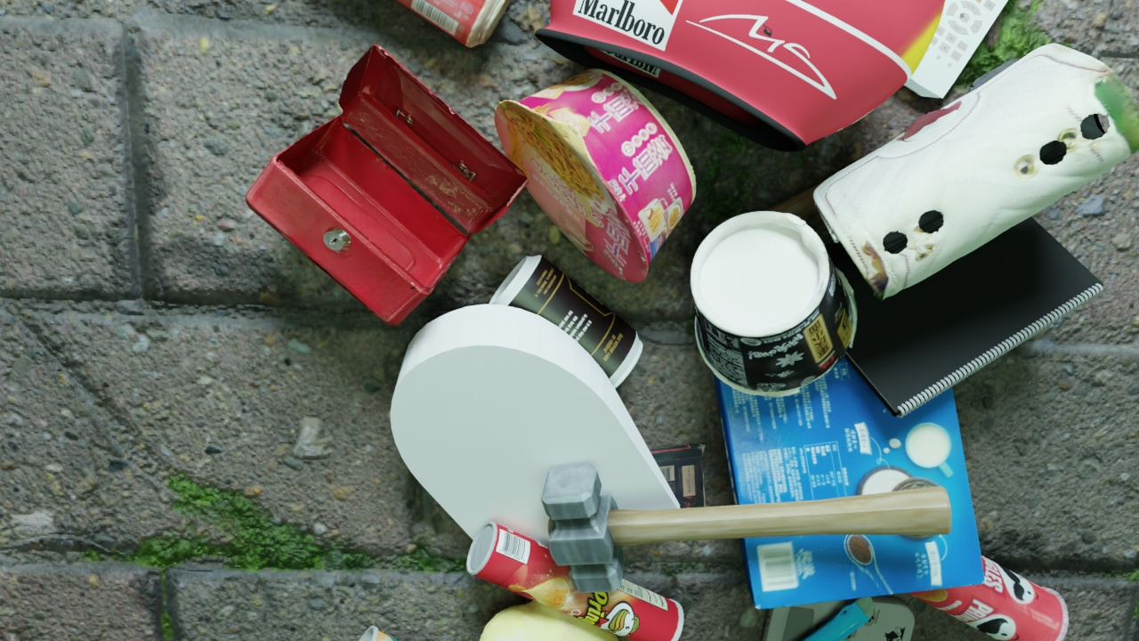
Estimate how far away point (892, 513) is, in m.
0.65
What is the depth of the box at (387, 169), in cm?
65.5
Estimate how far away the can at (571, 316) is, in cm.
72.0
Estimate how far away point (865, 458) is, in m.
0.70
